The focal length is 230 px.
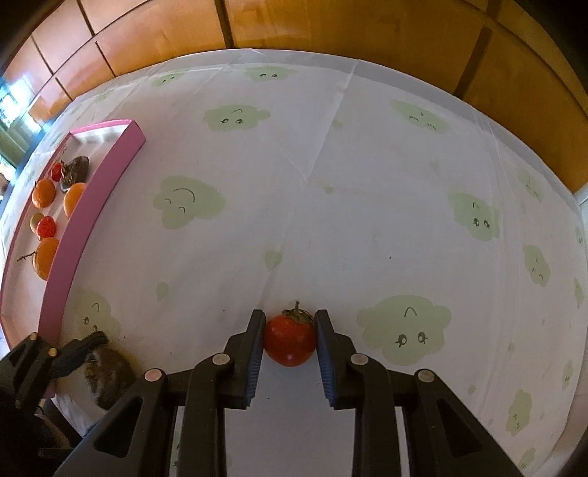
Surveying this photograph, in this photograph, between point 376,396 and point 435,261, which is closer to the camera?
point 376,396

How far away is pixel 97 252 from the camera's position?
142 millimetres

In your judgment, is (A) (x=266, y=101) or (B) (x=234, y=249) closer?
(B) (x=234, y=249)

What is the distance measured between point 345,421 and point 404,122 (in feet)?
0.827

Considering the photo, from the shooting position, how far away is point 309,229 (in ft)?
0.467

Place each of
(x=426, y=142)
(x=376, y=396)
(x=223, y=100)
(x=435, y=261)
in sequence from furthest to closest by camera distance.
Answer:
(x=223, y=100) > (x=426, y=142) > (x=435, y=261) > (x=376, y=396)

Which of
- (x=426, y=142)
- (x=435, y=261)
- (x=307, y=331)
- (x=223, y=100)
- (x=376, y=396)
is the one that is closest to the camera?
(x=376, y=396)

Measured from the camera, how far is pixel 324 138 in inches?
6.53

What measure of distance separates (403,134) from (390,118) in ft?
0.076

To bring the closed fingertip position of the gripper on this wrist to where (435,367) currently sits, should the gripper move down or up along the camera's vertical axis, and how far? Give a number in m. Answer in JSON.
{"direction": "down", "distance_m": 0.036}

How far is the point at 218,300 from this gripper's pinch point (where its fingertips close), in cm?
4.5

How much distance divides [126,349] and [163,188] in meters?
0.129

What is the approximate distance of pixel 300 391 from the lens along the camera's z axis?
11.2cm

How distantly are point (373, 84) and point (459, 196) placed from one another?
6.38 inches

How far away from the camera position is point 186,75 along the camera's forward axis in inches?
8.65

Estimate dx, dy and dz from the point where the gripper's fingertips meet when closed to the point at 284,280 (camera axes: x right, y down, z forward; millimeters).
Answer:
(-4, -22, 4)

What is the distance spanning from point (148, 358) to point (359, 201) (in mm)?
180

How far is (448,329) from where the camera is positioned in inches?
4.65

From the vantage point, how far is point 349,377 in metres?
0.072

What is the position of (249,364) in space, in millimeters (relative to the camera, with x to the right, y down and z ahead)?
(-16, 41, 78)

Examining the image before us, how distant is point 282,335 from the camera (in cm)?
10.5

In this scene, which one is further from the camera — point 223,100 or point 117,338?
point 223,100

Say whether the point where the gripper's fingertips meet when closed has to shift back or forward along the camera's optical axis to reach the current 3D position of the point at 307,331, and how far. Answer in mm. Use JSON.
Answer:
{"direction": "back", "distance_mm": 23}

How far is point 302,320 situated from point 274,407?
2.27 inches

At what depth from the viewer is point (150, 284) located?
0.134m

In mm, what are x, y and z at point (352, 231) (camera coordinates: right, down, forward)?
(40, -16, 141)

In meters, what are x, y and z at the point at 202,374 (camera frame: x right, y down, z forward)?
(-0.031, 0.041, 0.066)
